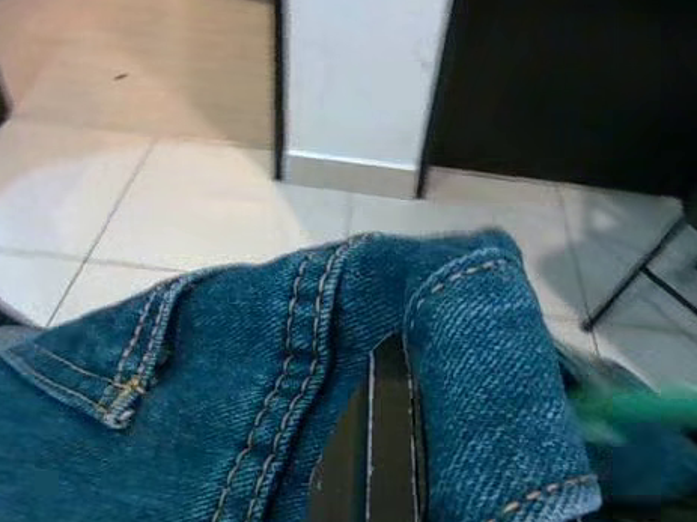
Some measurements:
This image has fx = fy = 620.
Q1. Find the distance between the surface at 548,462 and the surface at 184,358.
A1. 11.3 cm

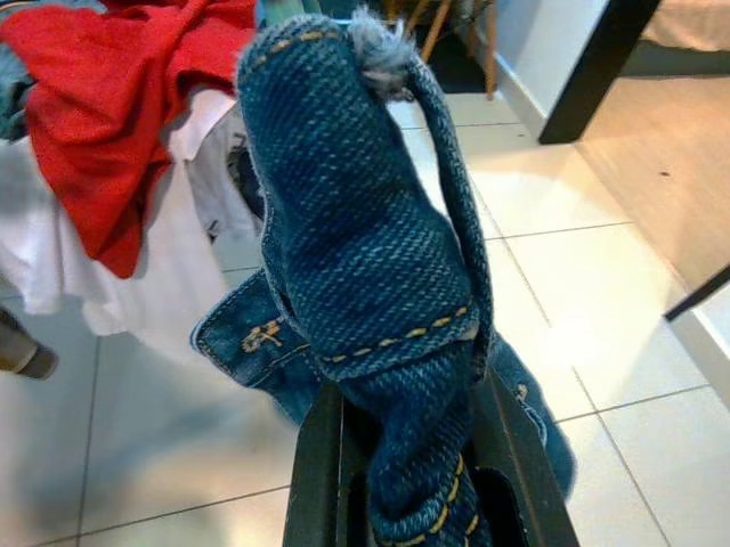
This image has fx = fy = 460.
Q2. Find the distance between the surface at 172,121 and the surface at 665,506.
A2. 110.0 cm

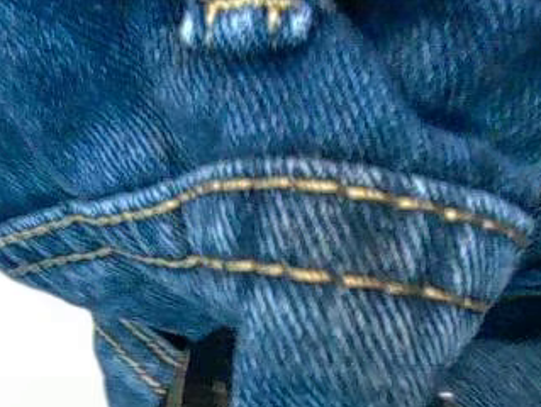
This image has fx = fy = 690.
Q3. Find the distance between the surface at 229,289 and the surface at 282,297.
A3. 0.6 cm

